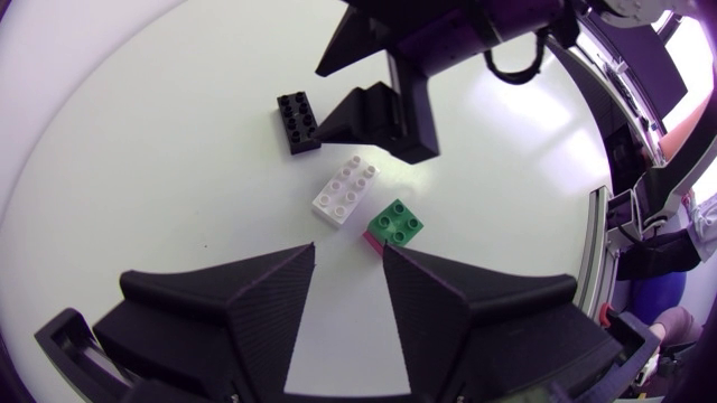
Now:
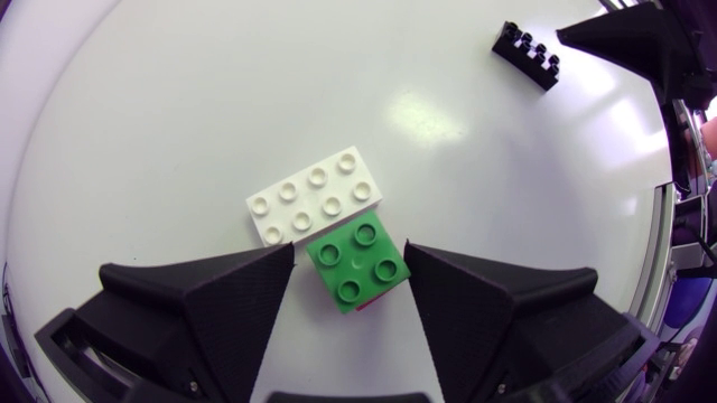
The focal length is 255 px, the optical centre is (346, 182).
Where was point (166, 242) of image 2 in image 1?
[242, 230]
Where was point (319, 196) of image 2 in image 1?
[363, 194]
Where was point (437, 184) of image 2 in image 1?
[423, 190]
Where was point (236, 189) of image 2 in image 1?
[303, 193]
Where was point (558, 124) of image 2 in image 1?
[498, 154]
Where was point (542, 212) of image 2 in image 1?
[489, 207]
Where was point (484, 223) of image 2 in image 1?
[452, 213]
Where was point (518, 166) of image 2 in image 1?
[470, 180]
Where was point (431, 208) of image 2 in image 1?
[421, 204]
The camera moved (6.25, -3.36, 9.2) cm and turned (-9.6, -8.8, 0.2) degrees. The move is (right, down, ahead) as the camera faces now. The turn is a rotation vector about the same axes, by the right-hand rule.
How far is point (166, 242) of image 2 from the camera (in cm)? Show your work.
In image 1: (242, 230)
Lens distortion: too large to triangulate
Depth ≈ 13.7 cm
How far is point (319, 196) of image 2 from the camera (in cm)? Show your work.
In image 1: (363, 194)
Lens distortion: small
Without the rotation = (363, 194) rotated by (9.6, 8.8, -0.2) degrees = (403, 151)
Parallax in x = 403 − 319 = 84 px
Pixels from centre = 403 − 346 = 57 px
Depth = (focal length × move right − pixels from centre × move ahead) ÷ parallax = (255 × 6.25 − 57 × 9.2) ÷ 84 = (1593.75 − 524.4) ÷ 84 = 1069.35 ÷ 84 = 12.7 cm
